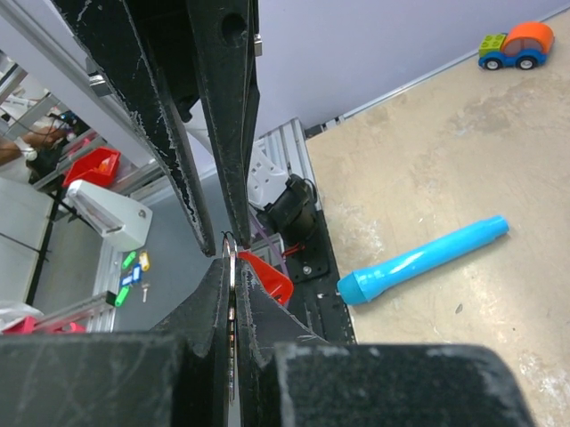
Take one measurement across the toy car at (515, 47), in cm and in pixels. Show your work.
Real size ≈ 6.2 cm
Endpoints: (515, 26), (516, 66)
Size in the image = sqrt((516 - 515)^2 + (66 - 26)^2) = 40 px
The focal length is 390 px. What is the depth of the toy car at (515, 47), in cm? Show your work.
Depth = focal length * real size / size in the image = 390 * 6.2 / 40 = 60.5 cm
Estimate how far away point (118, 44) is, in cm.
11.8
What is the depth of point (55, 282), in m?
2.626
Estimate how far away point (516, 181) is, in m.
0.543
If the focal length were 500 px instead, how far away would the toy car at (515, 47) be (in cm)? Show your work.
Depth = focal length * real size / size in the image = 500 * 6.2 / 40 = 77.5 cm
